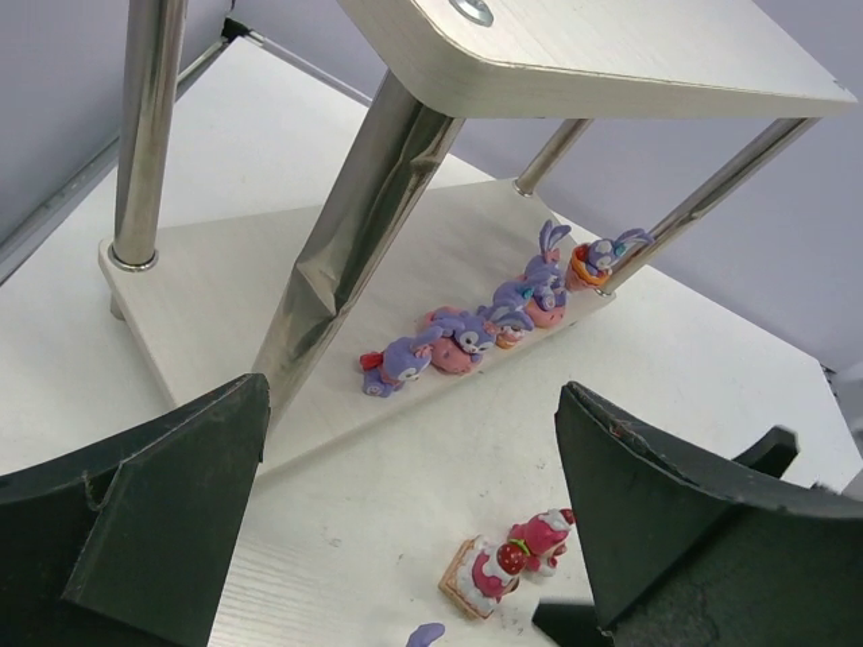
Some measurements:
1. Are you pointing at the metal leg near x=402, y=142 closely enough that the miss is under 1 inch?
No.
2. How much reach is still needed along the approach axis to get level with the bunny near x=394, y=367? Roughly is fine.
5 inches.
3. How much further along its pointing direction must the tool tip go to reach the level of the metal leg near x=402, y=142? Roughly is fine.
2 inches.
